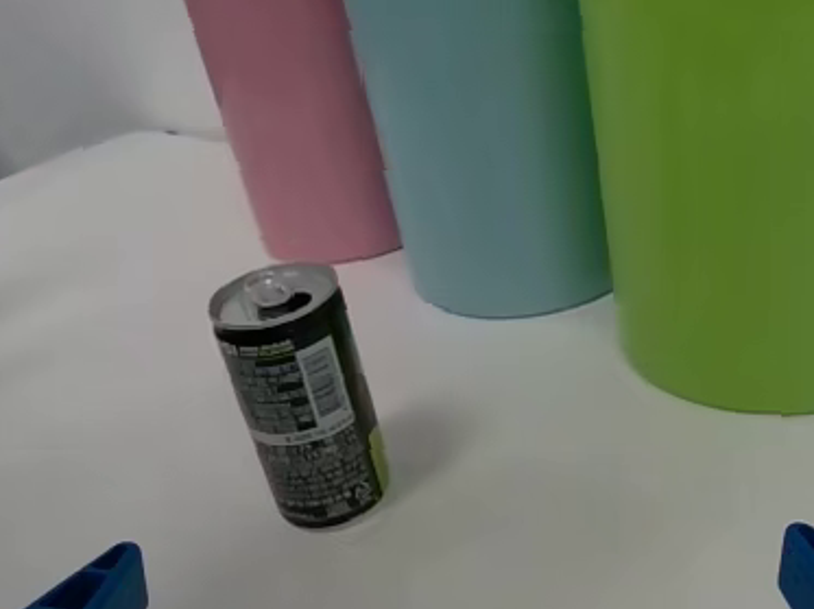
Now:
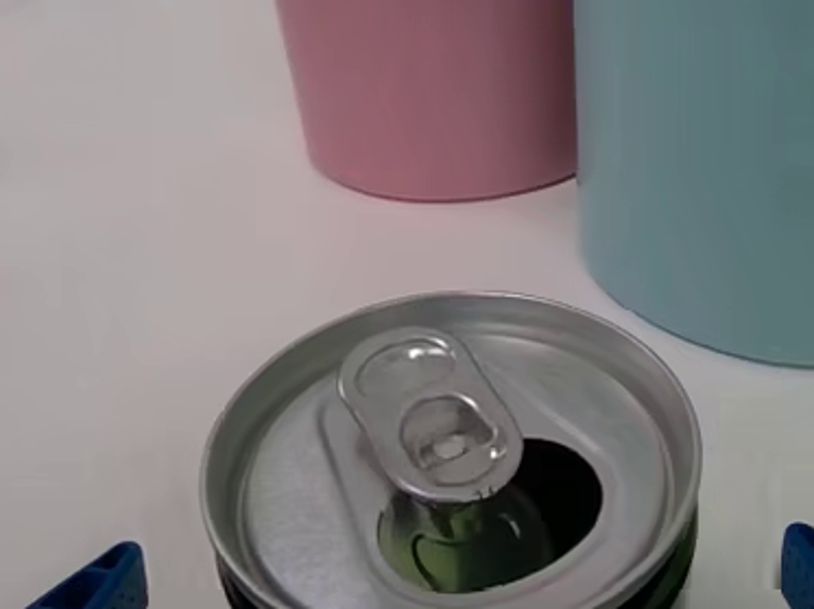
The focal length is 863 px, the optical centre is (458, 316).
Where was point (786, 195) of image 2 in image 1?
[473, 232]
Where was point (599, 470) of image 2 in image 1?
[311, 295]
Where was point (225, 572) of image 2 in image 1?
[216, 327]
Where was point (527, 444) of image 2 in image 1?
[295, 293]
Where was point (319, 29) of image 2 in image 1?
[260, 174]
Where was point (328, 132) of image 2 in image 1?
[271, 230]
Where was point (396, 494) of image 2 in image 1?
[259, 306]
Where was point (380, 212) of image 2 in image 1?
hidden
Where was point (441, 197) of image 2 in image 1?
[339, 260]
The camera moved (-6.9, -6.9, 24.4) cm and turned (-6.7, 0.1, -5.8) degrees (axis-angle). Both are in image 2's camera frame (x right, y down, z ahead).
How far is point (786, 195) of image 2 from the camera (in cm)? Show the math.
In image 1: (473, 232)
Lens distortion: small
Without the rotation = (473, 232) rotated by (6.7, -0.1, 5.8) degrees = (485, 131)
Disparity in x = 485 - 786 = -301 px
Pixels from centre = 485 - 458 = 27 px
Depth = (focal length * move right - pixels from centre * move ahead) / disparity = (863 * (-6.9) - 27 * 24.4) / (-301) = (-5954.7 - 658.8) / (-301) = -6613.5 / (-301) = 22.0 cm
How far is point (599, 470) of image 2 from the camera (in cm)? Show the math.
In image 1: (311, 295)
Lens distortion: small
Without the rotation = (311, 295) rotated by (6.7, -0.1, 5.8) degrees = (316, 178)
Disparity in y = 178 - 470 = -292 px
Pixels from centre = 178 - 316 = -138 px
Depth = (focal length * move down - pixels from centre * move ahead) / disparity = (863 * (-6.9) - (-138) * 24.4) / (-292) = (-5954.7 - (-3367.2)) / (-292) = -2587.5 / (-292) = 8.9 cm
